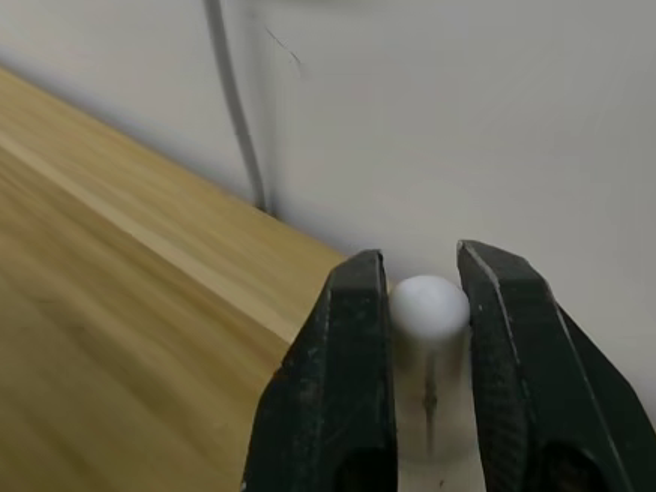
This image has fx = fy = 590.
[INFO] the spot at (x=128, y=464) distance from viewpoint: 22.7 centimeters
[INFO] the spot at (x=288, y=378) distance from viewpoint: 7.1 centimeters
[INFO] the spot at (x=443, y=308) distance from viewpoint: 8.8 centimeters
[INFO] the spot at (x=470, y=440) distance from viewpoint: 9.8 centimeters
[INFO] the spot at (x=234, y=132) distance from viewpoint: 32.0 centimeters
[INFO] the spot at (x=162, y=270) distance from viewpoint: 29.4 centimeters
